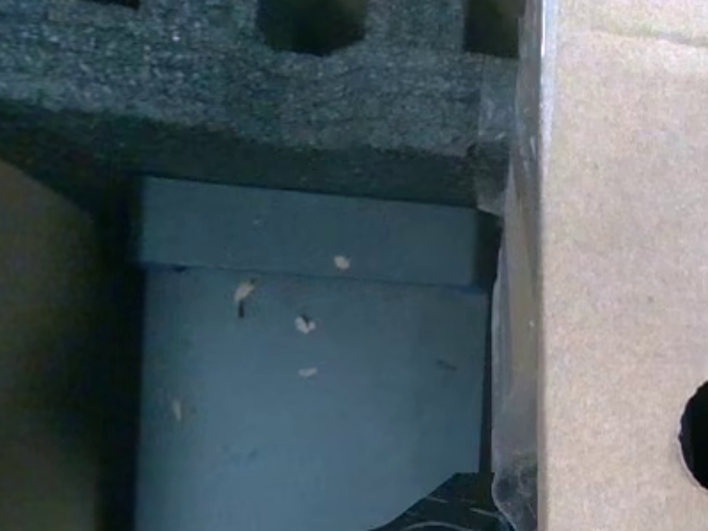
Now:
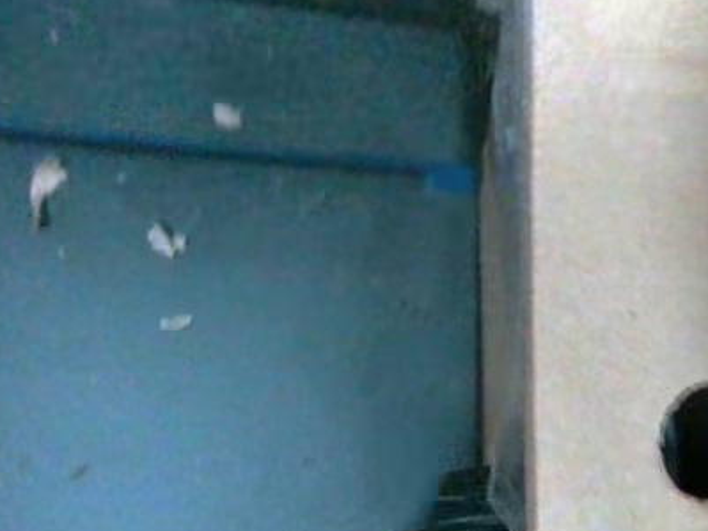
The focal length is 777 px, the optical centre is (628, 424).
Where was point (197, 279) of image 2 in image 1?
[321, 347]
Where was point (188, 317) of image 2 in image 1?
[315, 368]
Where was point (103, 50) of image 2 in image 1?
[278, 222]
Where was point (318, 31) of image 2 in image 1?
[395, 206]
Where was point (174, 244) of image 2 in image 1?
[309, 326]
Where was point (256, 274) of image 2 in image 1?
[354, 345]
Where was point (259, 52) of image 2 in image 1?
[361, 220]
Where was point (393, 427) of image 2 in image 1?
[429, 437]
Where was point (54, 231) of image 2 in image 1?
[245, 319]
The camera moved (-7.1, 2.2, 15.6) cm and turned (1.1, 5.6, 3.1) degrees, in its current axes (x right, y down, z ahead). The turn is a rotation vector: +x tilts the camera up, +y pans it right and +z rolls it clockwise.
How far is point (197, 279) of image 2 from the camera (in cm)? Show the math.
Same point in image 1: (321, 347)
Lens distortion: small
Without the rotation = (321, 347) rotated by (-1.1, -5.6, -3.1) degrees = (226, 378)
Disparity in y = 378 − 279 = 99 px
Pixels from centre = 378 − 424 = -46 px
Depth = (focal length × move down − pixels from centre × move ahead) / disparity = (777 × 2.2 − (-46) × 15.6) / 99 = (1709.4 − (-717.6)) / 99 = 2427 / 99 = 24.5 cm
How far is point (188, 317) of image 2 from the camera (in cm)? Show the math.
Same point in image 1: (315, 368)
Lens distortion: small
Without the rotation = (315, 368) rotated by (-1.1, -5.6, -3.1) degrees = (221, 401)
Disparity in y = 401 − 317 = 84 px
Pixels from centre = 401 − 424 = -23 px
Depth = (focal length × move down − pixels from centre × move ahead) / disparity = (777 × 2.2 − (-23) × 15.6) / 84 = (1709.4 − (-358.8)) / 84 = 2068.2 / 84 = 24.6 cm
